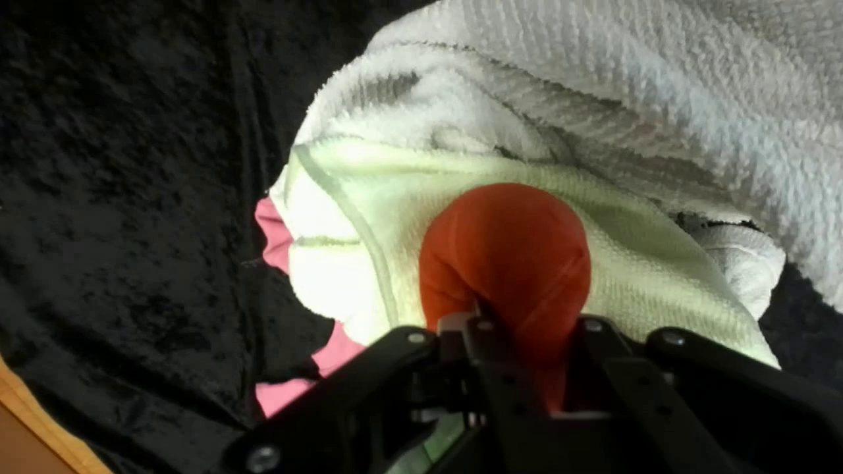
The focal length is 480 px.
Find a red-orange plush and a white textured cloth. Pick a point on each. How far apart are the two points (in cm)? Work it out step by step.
Red-orange plush: pixel (504, 247), depth ≈ 13.9 cm
White textured cloth: pixel (674, 94), depth ≈ 14.4 cm
Gap in the image plane ≈ 6.9 cm
Depth gap = 14.4 - 13.9 = 0.5 cm
Straight-line distance = √(gap in the image plane² + depth gap²) = √(6.9² + 0.5²) = 6.9 cm
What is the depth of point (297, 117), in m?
0.273
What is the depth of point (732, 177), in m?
0.147
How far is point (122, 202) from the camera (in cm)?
32.4
